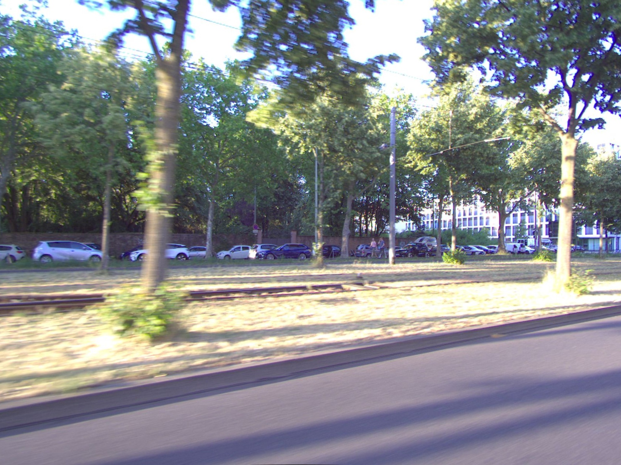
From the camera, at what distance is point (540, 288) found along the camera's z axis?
32.3 feet

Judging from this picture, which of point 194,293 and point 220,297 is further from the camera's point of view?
point 194,293

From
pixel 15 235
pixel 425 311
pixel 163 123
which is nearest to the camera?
pixel 163 123

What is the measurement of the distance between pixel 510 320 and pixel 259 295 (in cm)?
504

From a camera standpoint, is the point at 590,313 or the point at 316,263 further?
the point at 316,263

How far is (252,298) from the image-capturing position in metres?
8.29

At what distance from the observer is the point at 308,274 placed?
1362 cm

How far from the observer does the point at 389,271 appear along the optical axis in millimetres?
15780

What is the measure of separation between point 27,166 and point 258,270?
25.5m

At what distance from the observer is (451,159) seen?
23.6 metres

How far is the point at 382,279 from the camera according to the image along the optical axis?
12547 millimetres

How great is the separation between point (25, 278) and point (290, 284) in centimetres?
838

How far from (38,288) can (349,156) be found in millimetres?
14660

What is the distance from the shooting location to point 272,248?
31.5 m

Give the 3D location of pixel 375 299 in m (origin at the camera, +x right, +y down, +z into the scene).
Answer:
(1.42, 1.41, 8.41)

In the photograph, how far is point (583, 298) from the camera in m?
8.46

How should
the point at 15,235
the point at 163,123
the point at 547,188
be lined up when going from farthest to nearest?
the point at 15,235 > the point at 547,188 > the point at 163,123

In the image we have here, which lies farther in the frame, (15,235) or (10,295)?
(15,235)

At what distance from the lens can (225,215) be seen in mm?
65853

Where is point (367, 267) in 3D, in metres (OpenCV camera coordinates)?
(2.60, 1.55, 17.58)

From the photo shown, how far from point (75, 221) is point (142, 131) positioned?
43.3 m

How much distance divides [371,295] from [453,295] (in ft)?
6.39

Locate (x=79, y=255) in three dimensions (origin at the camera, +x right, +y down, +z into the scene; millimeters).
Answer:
(-15383, 1462, 24967)
